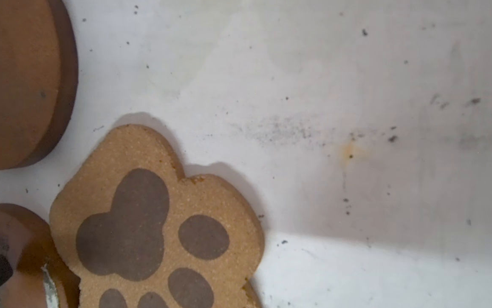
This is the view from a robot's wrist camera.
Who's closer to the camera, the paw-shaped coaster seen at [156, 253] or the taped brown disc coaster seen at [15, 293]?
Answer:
the paw-shaped coaster
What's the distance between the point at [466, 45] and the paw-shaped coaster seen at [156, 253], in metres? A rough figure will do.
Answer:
0.15 m
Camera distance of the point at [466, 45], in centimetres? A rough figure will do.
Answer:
10 cm
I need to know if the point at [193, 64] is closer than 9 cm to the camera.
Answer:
no
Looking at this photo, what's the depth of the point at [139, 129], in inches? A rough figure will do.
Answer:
5 in
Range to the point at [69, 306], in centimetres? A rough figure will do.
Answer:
15 cm
